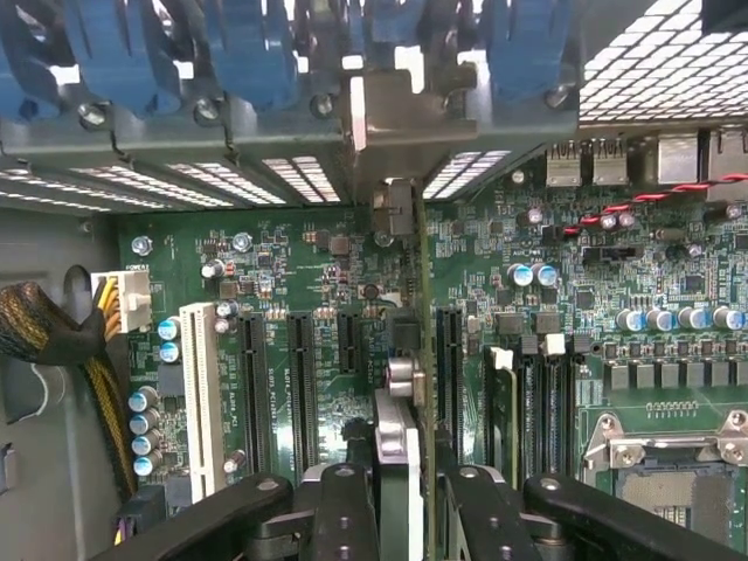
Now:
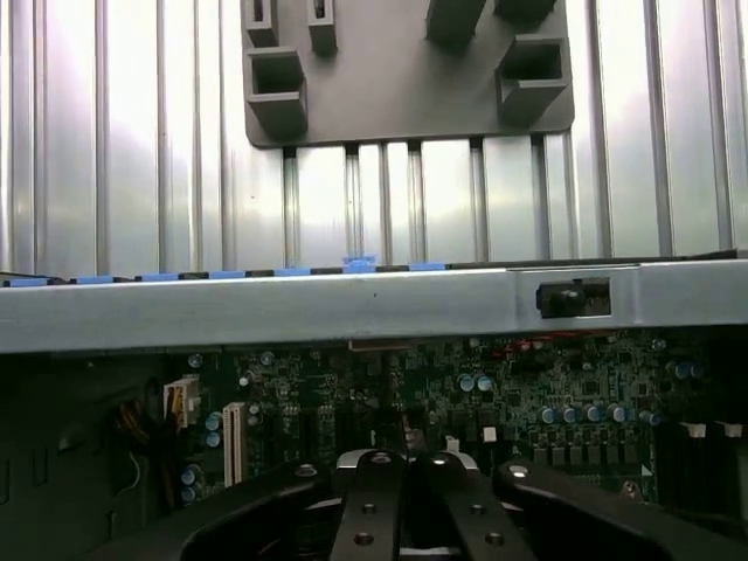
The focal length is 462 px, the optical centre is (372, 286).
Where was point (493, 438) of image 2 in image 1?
[560, 350]
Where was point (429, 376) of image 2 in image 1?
[468, 268]
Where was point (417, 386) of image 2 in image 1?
[452, 280]
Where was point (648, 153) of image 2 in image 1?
out of view
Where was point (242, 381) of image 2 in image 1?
[206, 271]
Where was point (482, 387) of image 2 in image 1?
[543, 280]
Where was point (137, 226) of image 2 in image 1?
hidden
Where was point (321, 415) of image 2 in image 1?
[319, 320]
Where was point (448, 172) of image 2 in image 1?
out of view
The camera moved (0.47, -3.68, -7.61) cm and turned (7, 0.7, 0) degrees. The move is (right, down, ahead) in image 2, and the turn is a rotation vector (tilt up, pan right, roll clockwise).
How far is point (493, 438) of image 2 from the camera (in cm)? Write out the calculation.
Same point in image 1: (560, 350)
Lens distortion: small
With the camera's turn undone = (560, 350) rotated by (-7, -0.7, 0) degrees = (558, 408)
Parallax in x = 558 − 493 = 65 px
Pixels from centre = 558 − 372 = 186 px
Depth = (focal length × move right − pixels from centre × move ahead) / parallax = (462 × 0.47 − 186 × (-7.61)) / 65 = (217.14 − (-1415.46)) / 65 = 1632.6 / 65 = 25.1 cm
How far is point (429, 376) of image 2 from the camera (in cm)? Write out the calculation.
Same point in image 1: (468, 268)
Lens distortion: small
With the camera's turn undone = (468, 268) rotated by (-7, -0.7, 0) degrees = (462, 325)
Parallax in y = 325 − 376 = -51 px
Pixels from centre = 325 − 286 = 39 px
Depth = (focal length × move down − pixels from centre × move ahead) / parallax = (462 × (-3.68) − 39 × (-7.61)) / (-51) = (-1700.16 − (-296.79)) / (-51) = -1403.37 / (-51) = 27.5 cm
